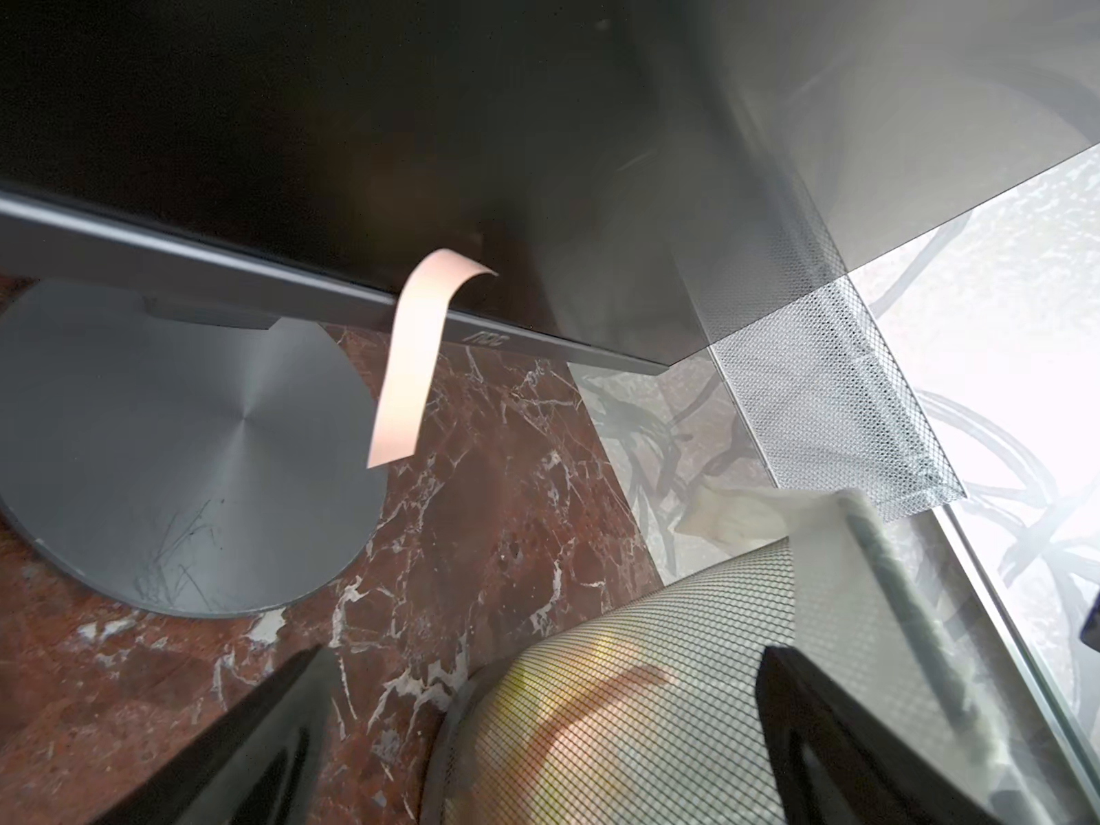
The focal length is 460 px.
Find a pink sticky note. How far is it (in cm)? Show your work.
Position in the image: (444, 270)
Edge pixels: (368, 466), (457, 253)
Span in the image = √((457 − 368)² + (466 − 253)²) = 231 px
True span ≈ 6.8 cm
Depth = focal length × true span / span in the image = 460 × 6.8 / 231 = 13.5 cm
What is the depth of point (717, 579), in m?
0.244
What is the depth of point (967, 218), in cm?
59.3
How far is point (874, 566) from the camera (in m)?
0.172
